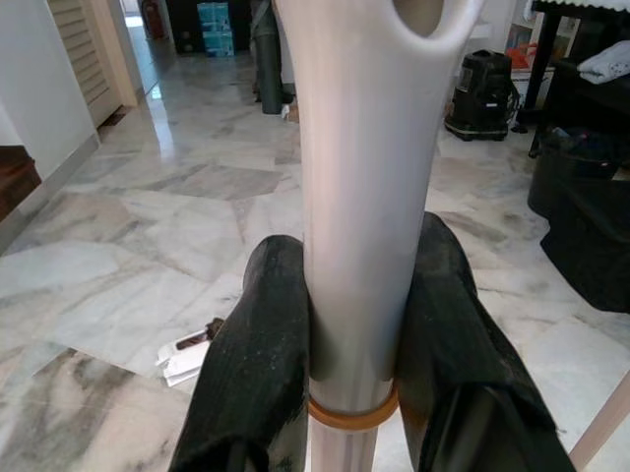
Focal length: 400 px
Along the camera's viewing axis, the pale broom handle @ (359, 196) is 6.0 centimetres out.
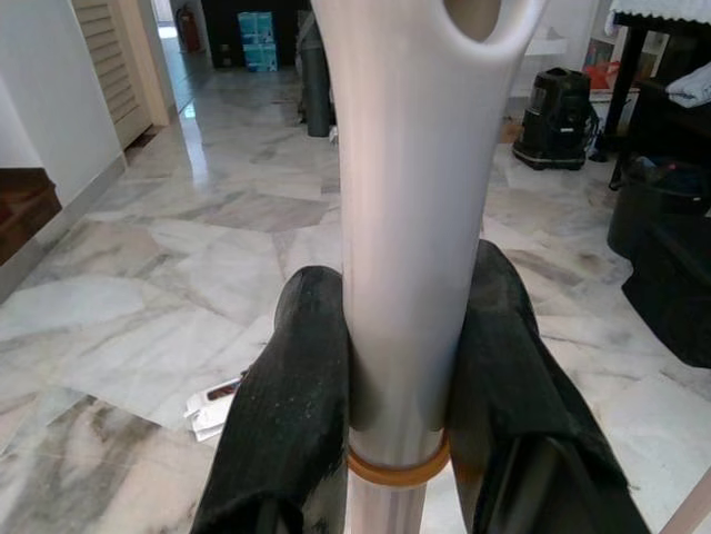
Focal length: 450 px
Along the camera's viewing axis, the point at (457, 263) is 6.5 centimetres out.
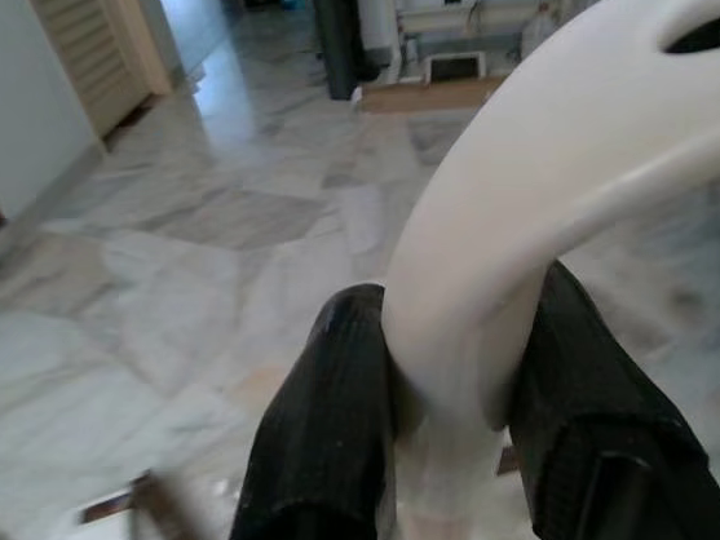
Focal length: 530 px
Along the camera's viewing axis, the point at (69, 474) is 95.2 centimetres out.
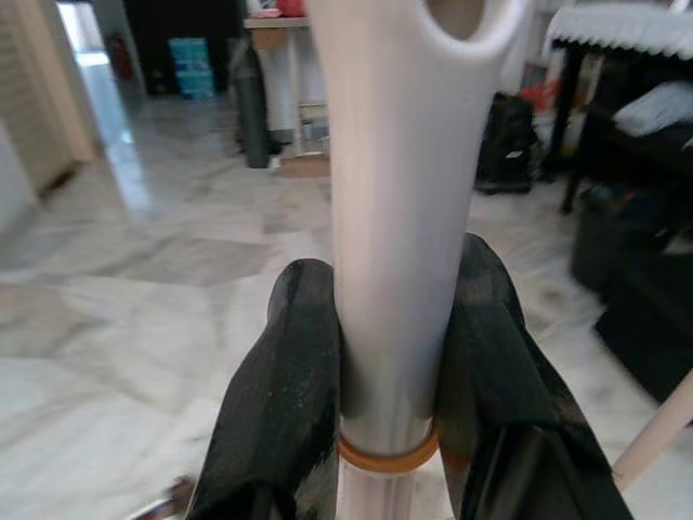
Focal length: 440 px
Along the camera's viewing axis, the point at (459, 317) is 7.6 centimetres out.
